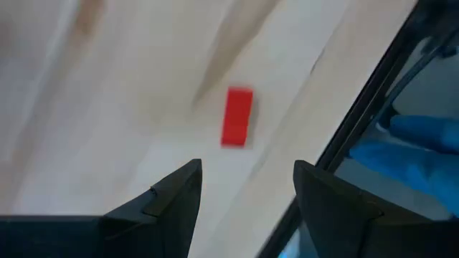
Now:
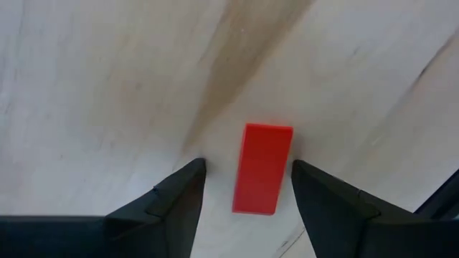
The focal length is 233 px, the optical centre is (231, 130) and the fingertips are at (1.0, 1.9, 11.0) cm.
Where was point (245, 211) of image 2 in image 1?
[228, 141]
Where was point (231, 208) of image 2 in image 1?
[220, 139]
